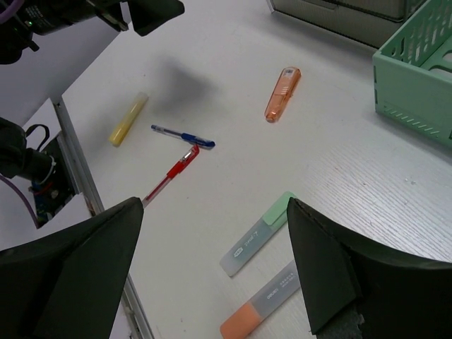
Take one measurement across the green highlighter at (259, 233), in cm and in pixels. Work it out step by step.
Physical size ≈ 2.2 cm
Edge pixels: (252, 226), (267, 240)
Size in the image = √((267 - 252)² + (240 - 226)²) = 21 px
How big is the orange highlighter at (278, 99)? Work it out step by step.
Physical size ≈ 8.7 cm
Edge pixels: (268, 121), (294, 67)
Size in the image = √((294 - 268)² + (121 - 67)²) = 60 px
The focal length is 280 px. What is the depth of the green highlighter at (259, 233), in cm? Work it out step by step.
Depth = focal length · physical size / size in the image = 280 · 2.2 / 21 = 29.3 cm
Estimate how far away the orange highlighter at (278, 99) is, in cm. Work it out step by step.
Depth = focal length · physical size / size in the image = 280 · 8.7 / 60 = 40.6 cm
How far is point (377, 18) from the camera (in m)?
0.309
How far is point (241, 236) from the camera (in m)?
0.336
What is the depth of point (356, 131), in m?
0.322
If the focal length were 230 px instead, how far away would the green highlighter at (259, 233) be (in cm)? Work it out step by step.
Depth = focal length · physical size / size in the image = 230 · 2.2 / 21 = 24.1 cm
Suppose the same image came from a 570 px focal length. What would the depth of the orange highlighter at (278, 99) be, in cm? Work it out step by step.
Depth = focal length · physical size / size in the image = 570 · 8.7 / 60 = 82.7 cm
